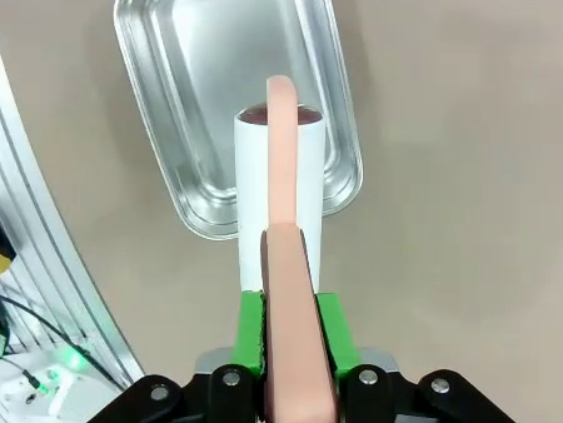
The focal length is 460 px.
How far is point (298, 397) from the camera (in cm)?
10.3
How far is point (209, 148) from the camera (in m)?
0.338
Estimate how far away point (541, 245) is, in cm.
40.8
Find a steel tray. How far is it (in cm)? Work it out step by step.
Location: (218, 19)
Edges: (141, 112), (343, 62)
Apparent size = sqrt((343 - 141)^2 + (112 - 62)^2) = 208 px
Actual size ≈ 12.8 cm
Distance = focal length * actual size / apparent size = 460 * 12.8 / 208 = 28.3 cm
